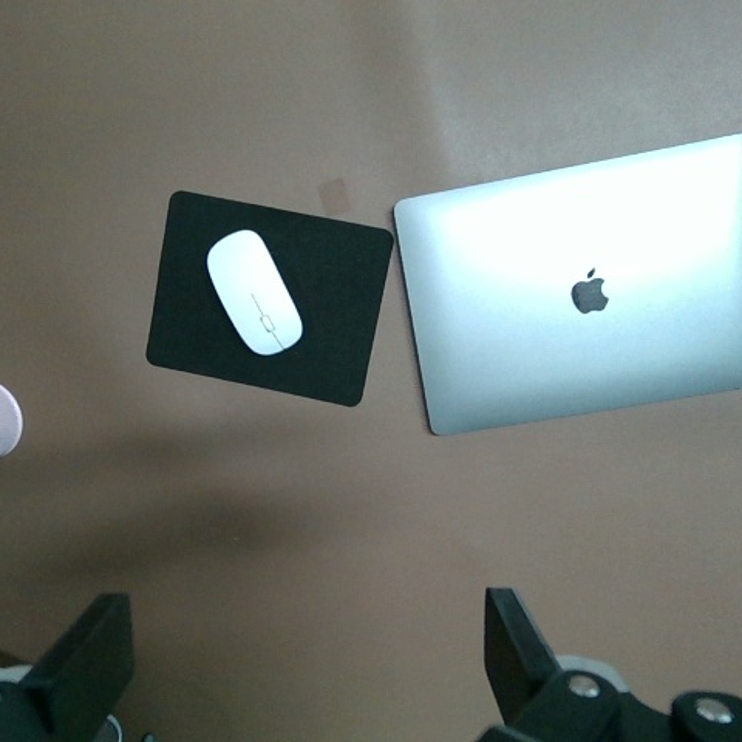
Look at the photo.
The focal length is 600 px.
Is the silver-grey laptop inside 340 mm of the manipulator's finger tips? Answer: no
